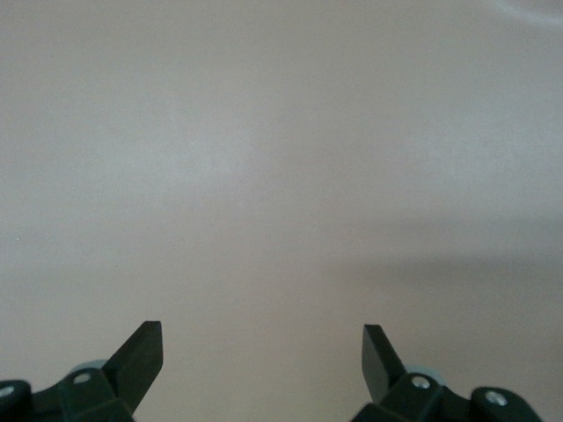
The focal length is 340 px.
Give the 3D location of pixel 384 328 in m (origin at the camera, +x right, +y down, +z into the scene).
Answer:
(0.185, 0.209, 0.626)

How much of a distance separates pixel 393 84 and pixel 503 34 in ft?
0.656

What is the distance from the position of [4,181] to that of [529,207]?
3.161 feet

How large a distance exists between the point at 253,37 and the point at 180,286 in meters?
0.470

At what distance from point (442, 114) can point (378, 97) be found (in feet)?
0.376

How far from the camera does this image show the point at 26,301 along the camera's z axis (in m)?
0.657

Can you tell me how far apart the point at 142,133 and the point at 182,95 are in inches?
3.99

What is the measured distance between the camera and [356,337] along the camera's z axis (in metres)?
0.630

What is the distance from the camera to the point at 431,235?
23.97 inches

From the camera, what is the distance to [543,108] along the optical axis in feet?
1.910

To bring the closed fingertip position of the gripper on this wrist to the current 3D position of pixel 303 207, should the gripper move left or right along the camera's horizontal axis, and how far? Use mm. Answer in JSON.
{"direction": "right", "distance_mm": 44}

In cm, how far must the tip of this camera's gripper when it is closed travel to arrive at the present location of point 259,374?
54.0

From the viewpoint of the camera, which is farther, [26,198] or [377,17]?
[26,198]

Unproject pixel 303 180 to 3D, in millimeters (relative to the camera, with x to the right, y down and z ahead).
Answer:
(35, -61, 612)

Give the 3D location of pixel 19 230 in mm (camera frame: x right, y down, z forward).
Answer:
(-506, 31, 646)

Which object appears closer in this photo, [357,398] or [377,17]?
[377,17]

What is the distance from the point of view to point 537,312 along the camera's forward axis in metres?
0.610

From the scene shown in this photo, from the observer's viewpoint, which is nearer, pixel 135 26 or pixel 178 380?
pixel 135 26

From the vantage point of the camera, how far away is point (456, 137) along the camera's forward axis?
0.593 m

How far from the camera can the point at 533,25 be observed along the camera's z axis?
1.874 feet

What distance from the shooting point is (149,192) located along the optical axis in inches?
24.72

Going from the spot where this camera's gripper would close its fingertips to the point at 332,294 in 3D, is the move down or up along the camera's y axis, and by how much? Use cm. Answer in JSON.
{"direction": "down", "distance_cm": 8.5}

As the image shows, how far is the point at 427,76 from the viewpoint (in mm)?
587

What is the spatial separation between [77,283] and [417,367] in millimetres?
662

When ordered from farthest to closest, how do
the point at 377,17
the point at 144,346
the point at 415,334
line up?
the point at 415,334
the point at 377,17
the point at 144,346

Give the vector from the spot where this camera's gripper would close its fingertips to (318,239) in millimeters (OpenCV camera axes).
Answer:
(71, -17, 455)

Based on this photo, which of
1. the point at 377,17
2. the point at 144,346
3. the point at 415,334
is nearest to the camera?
the point at 144,346
